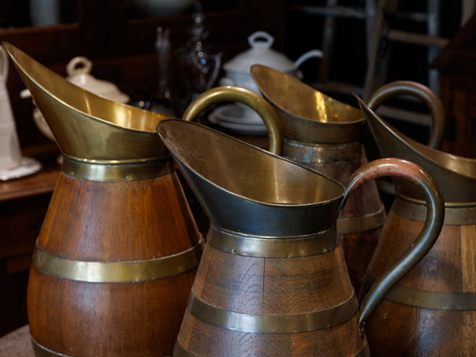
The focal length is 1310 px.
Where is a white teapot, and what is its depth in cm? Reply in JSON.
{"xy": [261, 58], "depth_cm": 268.7}
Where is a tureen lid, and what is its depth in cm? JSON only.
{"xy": [261, 56], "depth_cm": 269.2}
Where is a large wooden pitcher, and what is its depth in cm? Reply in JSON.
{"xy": [273, 320], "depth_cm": 144.5}
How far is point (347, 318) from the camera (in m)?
1.477
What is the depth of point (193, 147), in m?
1.486
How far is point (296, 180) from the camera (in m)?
1.495
